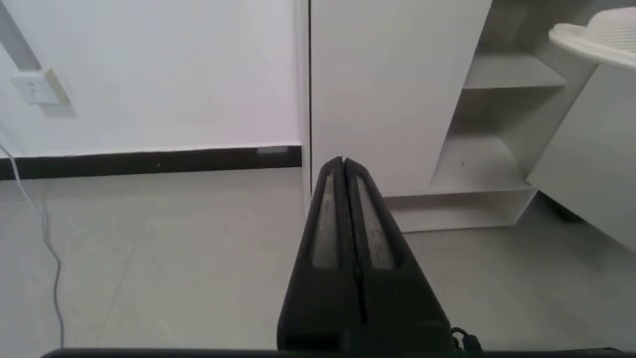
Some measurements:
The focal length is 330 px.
Input: The surface at [162, 96] — depth?
Output: 65.2cm
Input: The surface at [263, 238] — depth?
Output: 65.2cm
Input: The surface at [76, 89] — depth?
Output: 62.5cm
Input: The tiled floor near [149, 260] — depth?
Output: 61.5cm
Input: The surface at [487, 305] — depth?
Output: 57.3cm
